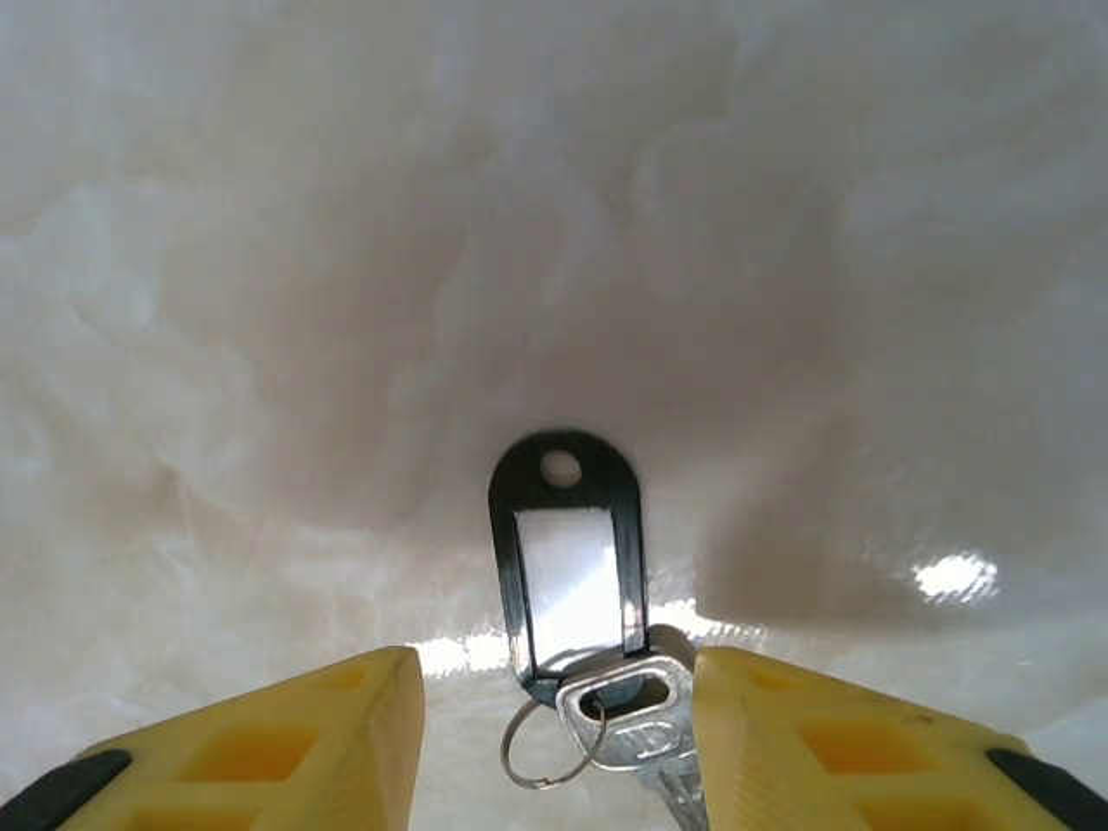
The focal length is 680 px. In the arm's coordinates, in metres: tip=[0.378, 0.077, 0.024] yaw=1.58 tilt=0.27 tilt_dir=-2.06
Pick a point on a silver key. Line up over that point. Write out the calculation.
Silver key: at (648, 743)
Where the gripper would land: (579, 622)
Error right in the image ≈ 0.012 m
Error up in the image ≈ -0.023 m
Image right, in the arm's axes = (cos(yaw), sin(yaw)) = (cos(1.58), sin(1.58)) = (-0.009, 1.000)
Image up, in the arm's axes = (-sin(yaw), cos(yaw)) = (-1.000, -0.009)
Move = error right × image right + error up × image up = 0.012 × (-0.009, 1.000) + (-0.023) × (-1.000, -0.009) = (0.023, 0.012) m
Goal = tip + move = (0.378, 0.077) + (0.023, 0.012) = (0.401, 0.089) m
Distance to move = √(0.023² + 0.012²) = 0.026 m
Lined up to begin with (within 0.02 m)? 0.026 ≥ 0.02, so no
